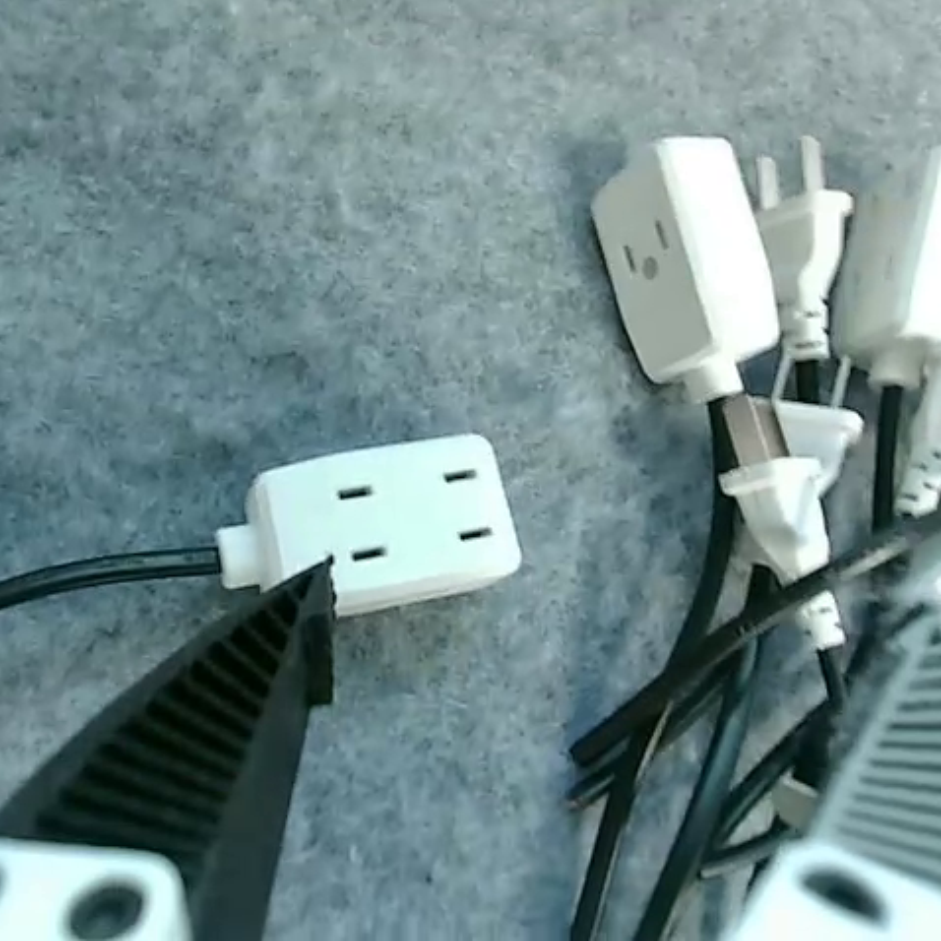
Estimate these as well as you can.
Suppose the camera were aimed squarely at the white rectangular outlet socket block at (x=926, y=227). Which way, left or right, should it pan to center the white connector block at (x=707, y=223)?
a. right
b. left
b
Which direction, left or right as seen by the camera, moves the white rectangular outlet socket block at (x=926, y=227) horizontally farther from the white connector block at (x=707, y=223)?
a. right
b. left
a
